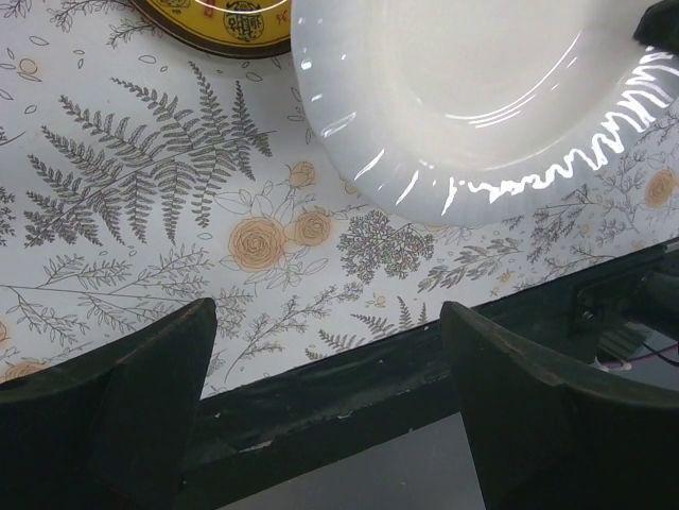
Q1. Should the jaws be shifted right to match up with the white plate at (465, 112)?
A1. yes

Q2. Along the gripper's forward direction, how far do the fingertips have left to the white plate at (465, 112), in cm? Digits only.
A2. 9

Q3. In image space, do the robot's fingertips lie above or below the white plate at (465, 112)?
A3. below

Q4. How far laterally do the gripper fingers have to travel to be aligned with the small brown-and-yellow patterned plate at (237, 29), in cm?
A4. left: 5

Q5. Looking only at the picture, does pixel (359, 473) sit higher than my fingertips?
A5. no

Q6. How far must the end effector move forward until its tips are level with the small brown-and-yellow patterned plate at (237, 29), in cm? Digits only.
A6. 17

